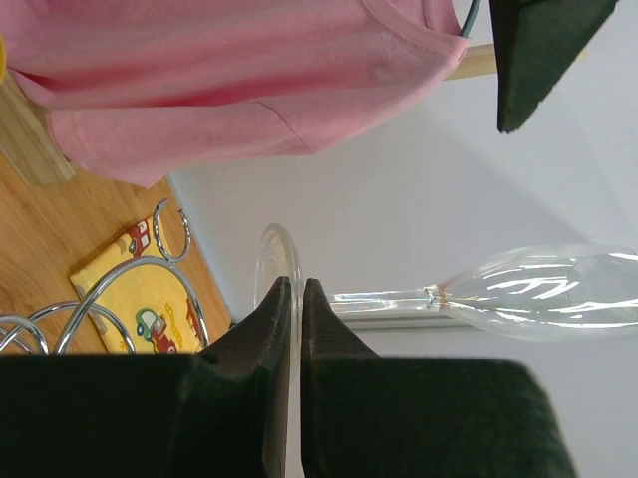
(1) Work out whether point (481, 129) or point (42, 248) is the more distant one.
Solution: Point (481, 129).
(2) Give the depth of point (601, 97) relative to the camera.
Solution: 56.0cm.
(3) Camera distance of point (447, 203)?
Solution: 69.7cm.
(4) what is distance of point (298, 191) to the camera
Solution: 71.6cm.
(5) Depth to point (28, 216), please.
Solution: 42.4cm.
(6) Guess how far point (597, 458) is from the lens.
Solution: 80.6cm.
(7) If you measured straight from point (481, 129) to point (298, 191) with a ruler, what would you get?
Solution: 32.5cm.
